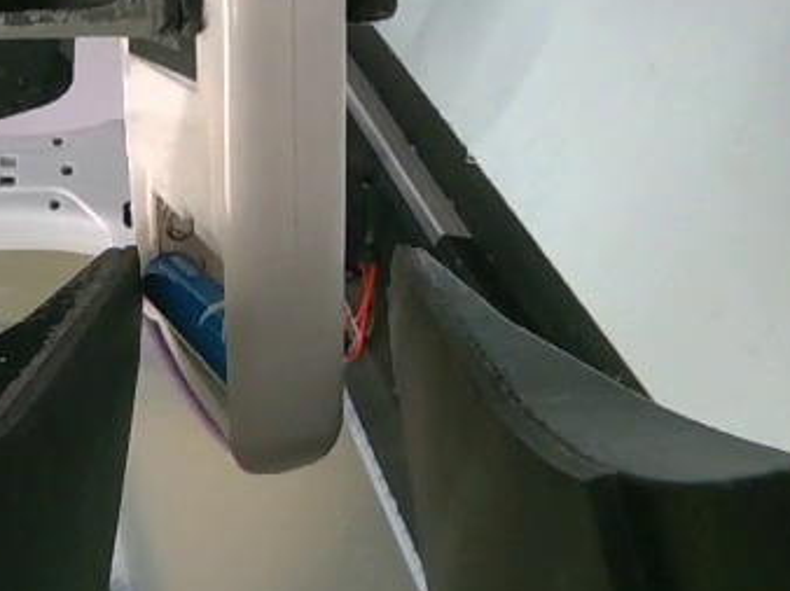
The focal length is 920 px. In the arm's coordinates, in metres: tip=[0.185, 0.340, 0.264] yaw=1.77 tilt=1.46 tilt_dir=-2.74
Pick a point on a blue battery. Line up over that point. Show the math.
Blue battery: pixel (181, 290)
Going straight down, the gripper lands at: (264, 265)
Offset right in the image ~ 0.009 m (measured parallel to the ground, though from here the point appears left of the landing spot)
Offset up in the image ~ -0.010 m
Image right, in the arm's axes = (cos(yaw), sin(yaw)) = (cos(1.77), sin(1.77)) = (-0.198, 0.980)
Image up, in the arm's axes = (-sin(yaw), cos(yaw)) = (-0.980, -0.198)
Move = offset right * image right + offset up * image up = 0.009 * (-0.198, 0.980) + (-0.010) * (-0.980, -0.198) = (0.008, 0.011) m
Goal = tip + move = (0.185, 0.340) + (0.008, 0.011) = (0.193, 0.351) m
Distance to move = sqrt(0.008**2 + 0.011**2) = 0.014 m
Lined up already (within 0.02 m)? 0.014 < 0.02, so yes
